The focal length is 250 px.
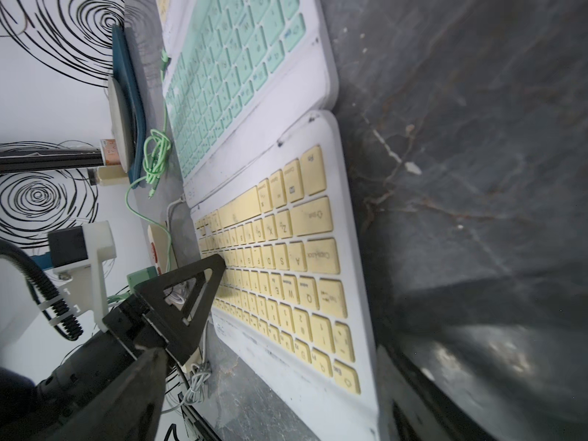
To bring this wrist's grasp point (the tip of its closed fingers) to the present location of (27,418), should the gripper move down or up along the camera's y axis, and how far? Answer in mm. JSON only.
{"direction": "down", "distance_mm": 71}

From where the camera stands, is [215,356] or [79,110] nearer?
[215,356]

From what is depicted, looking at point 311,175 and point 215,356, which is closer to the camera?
point 311,175

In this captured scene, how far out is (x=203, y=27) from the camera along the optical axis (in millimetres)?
182

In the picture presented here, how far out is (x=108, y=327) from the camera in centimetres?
17.2

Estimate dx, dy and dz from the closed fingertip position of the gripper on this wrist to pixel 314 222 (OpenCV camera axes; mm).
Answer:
(18, -50, 29)

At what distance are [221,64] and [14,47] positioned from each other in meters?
0.593

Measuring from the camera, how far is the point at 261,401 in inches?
9.38

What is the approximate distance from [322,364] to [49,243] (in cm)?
23.2

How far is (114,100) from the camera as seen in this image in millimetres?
556

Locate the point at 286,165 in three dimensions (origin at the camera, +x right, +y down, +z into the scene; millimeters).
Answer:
(-5, -28, 133)

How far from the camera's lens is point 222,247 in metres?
0.231

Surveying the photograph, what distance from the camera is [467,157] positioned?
0.081 m

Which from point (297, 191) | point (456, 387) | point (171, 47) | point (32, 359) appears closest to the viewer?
point (456, 387)

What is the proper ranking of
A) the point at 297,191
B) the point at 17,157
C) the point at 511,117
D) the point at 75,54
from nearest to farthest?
the point at 511,117, the point at 297,191, the point at 75,54, the point at 17,157

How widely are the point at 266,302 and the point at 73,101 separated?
0.756 m

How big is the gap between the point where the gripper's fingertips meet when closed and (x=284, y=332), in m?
0.073

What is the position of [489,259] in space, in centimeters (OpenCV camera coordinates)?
(5.8, 1.1, 8.1)

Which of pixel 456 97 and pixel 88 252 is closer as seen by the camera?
pixel 456 97

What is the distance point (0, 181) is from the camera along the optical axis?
605mm

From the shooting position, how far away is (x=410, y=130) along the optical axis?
91mm

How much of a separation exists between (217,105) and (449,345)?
0.193 metres

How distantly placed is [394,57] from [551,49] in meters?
0.040

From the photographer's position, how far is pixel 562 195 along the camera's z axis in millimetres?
69

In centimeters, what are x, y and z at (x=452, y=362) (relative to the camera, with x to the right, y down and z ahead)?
(5.6, 4.7, 9.4)

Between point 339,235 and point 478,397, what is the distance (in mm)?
68

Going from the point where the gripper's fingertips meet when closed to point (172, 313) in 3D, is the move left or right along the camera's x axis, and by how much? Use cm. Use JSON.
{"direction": "left", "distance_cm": 8.8}
